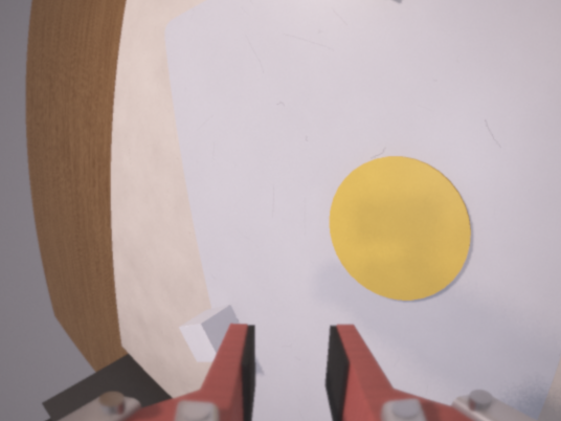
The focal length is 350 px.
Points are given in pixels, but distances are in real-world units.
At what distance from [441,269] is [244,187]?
0.171 metres

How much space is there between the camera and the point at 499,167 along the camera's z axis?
0.175m

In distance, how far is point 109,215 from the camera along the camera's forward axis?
8.074 ft

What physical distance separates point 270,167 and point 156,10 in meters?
0.215

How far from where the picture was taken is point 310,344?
0.297 m

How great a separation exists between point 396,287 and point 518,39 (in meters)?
0.182

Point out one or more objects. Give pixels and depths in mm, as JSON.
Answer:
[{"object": "block", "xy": [207, 331], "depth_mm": 315}, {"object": "coaster", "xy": [400, 227], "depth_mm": 219}]

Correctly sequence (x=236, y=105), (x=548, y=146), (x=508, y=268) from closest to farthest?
(x=548, y=146) → (x=508, y=268) → (x=236, y=105)

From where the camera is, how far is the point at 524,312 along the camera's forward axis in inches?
7.14

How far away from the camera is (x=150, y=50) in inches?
12.72

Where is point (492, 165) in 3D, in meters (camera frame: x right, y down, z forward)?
(0.126, -0.028, 0.178)

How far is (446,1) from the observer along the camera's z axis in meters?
0.165

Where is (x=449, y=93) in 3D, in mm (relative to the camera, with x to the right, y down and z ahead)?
(101, -70, 182)

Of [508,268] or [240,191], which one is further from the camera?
[240,191]

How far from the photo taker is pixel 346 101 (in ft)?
0.728

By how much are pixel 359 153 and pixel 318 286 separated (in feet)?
0.372

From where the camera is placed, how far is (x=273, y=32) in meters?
0.238

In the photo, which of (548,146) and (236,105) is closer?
(548,146)
